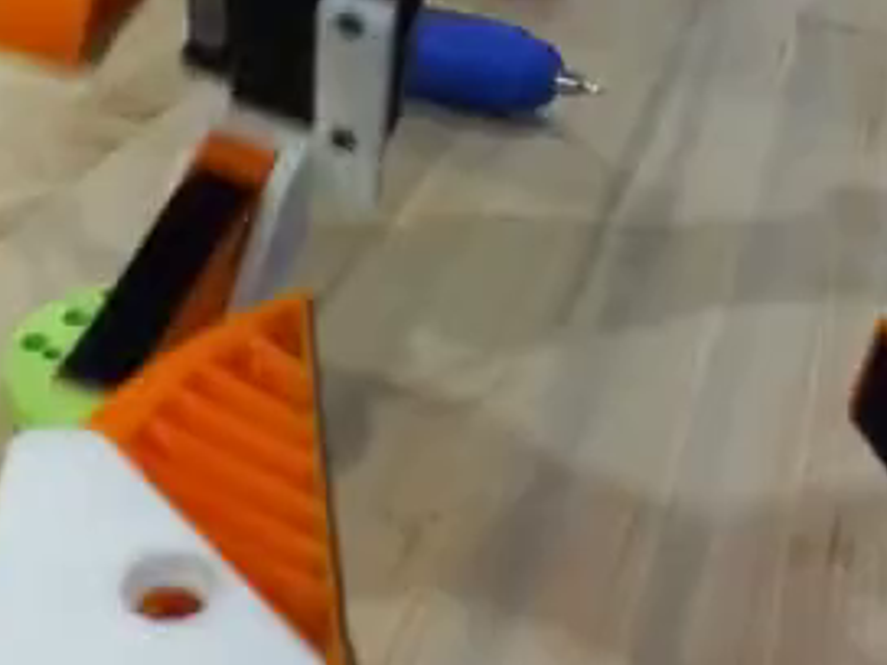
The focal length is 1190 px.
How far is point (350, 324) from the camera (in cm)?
46.8
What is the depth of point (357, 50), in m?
0.294
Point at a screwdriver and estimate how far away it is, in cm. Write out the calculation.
Position in the image: (490, 70)
Edge pixels: (497, 111), (513, 27)
Size in pixels = sqrt((513 - 497)^2 + (111 - 27)^2) = 86 px
Physical size ≈ 4.2 cm
Distance = focal length * physical size / size in pixels = 1190 * 4.2 / 86 = 58.1 cm
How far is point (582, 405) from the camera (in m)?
0.438
